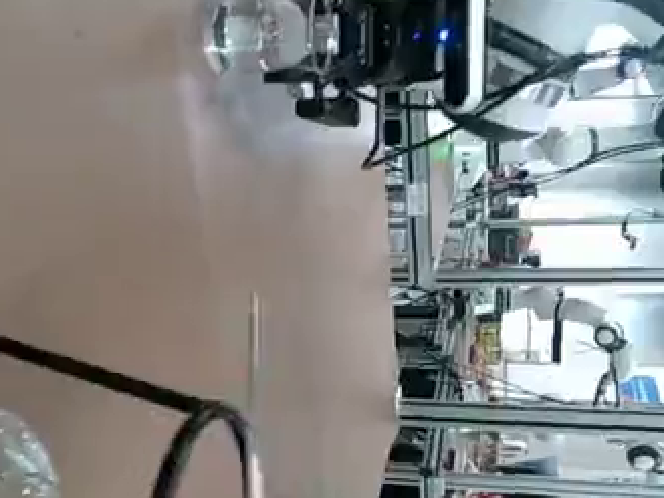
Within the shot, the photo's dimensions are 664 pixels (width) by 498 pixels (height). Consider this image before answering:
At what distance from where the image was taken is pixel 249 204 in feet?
2.088

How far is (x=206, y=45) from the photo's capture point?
1.815 feet

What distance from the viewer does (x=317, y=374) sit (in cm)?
86.0

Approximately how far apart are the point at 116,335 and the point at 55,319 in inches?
2.34

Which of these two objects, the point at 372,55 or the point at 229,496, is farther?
the point at 372,55

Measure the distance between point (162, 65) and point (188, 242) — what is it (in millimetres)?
112

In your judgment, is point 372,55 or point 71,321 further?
point 372,55

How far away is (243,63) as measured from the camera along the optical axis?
0.568 m

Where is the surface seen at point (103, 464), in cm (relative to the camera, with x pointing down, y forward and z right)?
(11.4, 39.8, -12.0)

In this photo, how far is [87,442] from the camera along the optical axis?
0.383 meters

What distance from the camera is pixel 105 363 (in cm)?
40.5

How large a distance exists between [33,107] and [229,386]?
0.968 feet

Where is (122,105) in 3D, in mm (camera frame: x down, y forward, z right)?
(-78, 433, -115)

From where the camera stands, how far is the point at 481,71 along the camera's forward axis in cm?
63.2

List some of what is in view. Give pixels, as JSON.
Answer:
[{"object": "glass flask", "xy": [49, 480]}]

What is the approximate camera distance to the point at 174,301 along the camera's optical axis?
0.491m

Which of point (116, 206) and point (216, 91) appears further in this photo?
point (216, 91)

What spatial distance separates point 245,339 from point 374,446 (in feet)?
2.118
